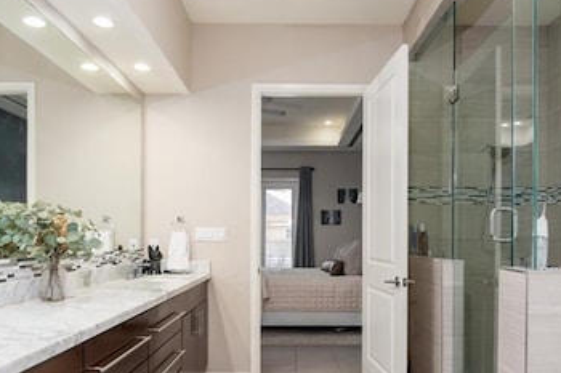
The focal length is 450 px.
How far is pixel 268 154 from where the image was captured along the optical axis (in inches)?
334

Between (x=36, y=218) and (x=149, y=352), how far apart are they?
31.6 inches

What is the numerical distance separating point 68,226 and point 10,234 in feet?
0.77

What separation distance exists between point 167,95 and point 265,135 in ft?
13.7

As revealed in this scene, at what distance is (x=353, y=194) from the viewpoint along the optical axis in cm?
837

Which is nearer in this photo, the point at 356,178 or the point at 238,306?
the point at 238,306

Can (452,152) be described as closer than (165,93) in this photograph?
Yes

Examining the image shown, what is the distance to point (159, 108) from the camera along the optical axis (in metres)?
3.71

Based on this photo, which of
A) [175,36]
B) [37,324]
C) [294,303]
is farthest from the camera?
[294,303]

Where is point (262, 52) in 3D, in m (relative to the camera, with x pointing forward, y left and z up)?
(3.75, 0.13, 1.05)

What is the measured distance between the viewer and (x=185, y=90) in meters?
3.63

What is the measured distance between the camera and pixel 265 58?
12.3 ft

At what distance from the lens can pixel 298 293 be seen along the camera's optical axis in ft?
16.4

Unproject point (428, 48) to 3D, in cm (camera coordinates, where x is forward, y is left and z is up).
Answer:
(335, -108, 98)

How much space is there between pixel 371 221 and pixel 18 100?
2267 mm

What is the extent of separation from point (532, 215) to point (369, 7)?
2.31 meters

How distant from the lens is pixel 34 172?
2.36 metres

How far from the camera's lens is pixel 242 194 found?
3618mm

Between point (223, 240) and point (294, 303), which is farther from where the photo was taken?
point (294, 303)

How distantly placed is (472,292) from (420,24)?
189 cm

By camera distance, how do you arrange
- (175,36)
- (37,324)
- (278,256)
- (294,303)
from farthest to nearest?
(278,256) → (294,303) → (175,36) → (37,324)

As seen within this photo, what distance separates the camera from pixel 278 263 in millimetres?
8361

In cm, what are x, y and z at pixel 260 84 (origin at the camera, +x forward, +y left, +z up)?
(370, 15, 79)
